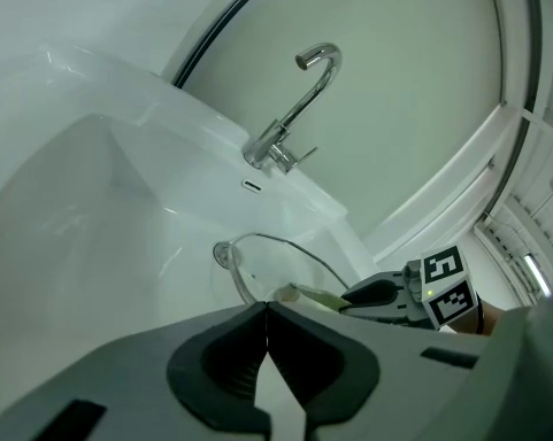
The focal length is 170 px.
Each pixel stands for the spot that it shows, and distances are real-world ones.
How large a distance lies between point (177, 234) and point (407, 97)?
3.296 ft

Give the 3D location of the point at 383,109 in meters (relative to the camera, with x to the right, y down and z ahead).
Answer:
(0.457, -0.462, 0.602)

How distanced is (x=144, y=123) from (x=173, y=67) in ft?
0.640

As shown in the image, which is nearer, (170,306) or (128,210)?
(170,306)

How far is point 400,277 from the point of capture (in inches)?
9.77

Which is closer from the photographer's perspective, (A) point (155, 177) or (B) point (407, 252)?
(A) point (155, 177)

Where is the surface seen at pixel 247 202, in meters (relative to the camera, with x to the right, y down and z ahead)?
(-0.063, -0.039, 0.375)

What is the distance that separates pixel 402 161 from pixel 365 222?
1.650 ft

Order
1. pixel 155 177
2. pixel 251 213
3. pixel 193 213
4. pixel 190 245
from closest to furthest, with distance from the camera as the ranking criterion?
pixel 155 177, pixel 190 245, pixel 193 213, pixel 251 213

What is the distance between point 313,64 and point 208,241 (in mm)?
344

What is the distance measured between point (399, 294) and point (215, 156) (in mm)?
372

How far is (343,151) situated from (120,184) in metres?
0.759

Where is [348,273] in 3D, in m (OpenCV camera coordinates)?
(0.199, 0.146, 0.451)

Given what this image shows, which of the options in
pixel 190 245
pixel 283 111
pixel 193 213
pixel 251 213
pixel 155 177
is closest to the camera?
pixel 155 177

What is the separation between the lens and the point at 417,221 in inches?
47.35

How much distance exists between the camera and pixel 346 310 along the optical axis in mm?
250

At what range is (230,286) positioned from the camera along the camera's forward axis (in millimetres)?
299

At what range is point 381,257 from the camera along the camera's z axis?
4.681ft

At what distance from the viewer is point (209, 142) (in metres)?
0.293

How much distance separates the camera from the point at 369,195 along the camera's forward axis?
1.005 m

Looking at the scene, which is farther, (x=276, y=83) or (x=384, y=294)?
(x=276, y=83)

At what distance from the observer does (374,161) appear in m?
0.805

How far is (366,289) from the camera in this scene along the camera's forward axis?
0.271 meters
